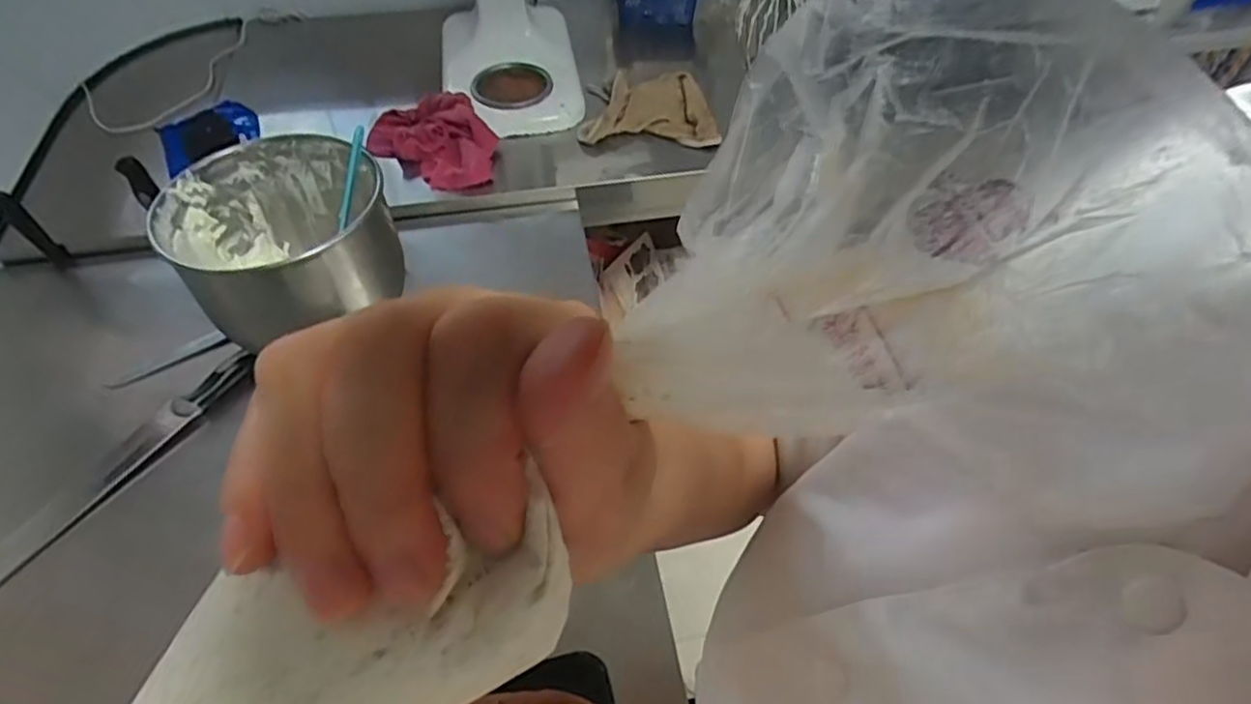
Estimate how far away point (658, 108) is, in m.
1.18
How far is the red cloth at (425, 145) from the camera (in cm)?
110.1
